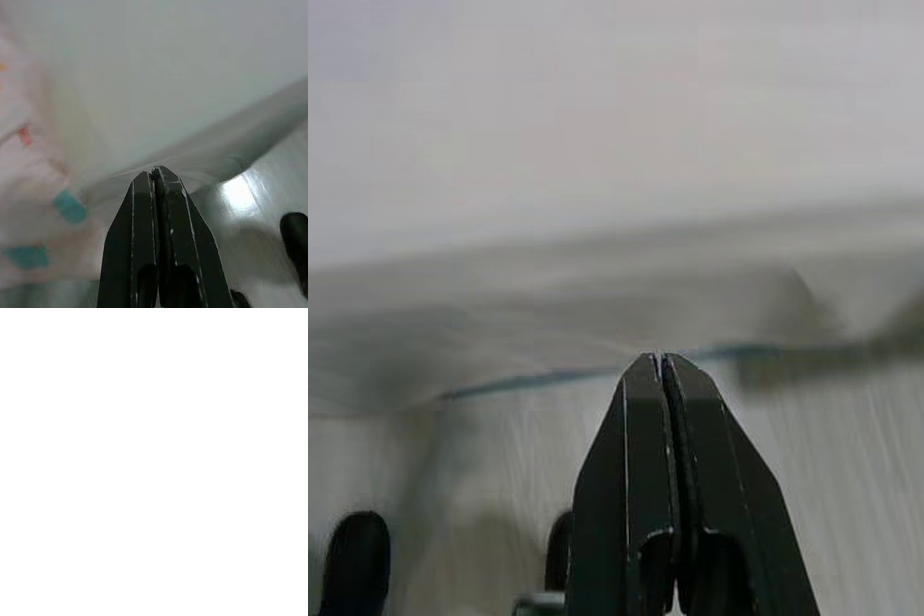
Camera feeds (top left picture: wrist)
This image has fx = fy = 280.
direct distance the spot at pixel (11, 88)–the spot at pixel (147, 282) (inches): 9
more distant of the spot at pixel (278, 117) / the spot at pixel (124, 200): spot at pixel (278, 117)
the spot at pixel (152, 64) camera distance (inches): 12
